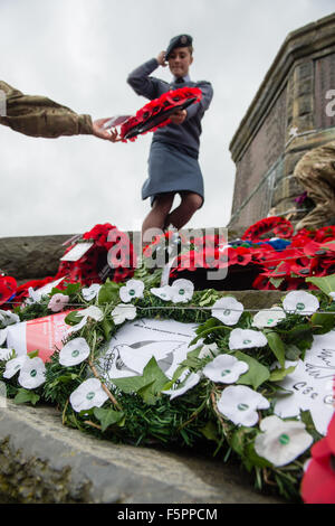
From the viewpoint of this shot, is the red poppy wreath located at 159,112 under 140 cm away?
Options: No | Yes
No
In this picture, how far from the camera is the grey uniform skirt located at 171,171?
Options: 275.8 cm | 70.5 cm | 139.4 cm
275.8 cm
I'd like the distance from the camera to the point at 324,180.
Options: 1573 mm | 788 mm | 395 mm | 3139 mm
3139 mm
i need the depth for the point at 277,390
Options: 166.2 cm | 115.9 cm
115.9 cm
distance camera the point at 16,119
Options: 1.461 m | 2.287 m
2.287 m
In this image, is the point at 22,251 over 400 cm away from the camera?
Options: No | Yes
No
